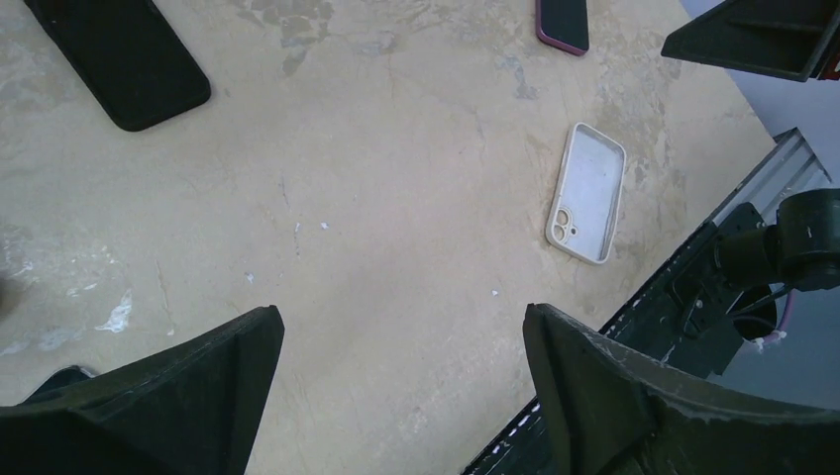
**How distant is the phone case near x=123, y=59 from the gripper fingertips?**
about 32.7cm

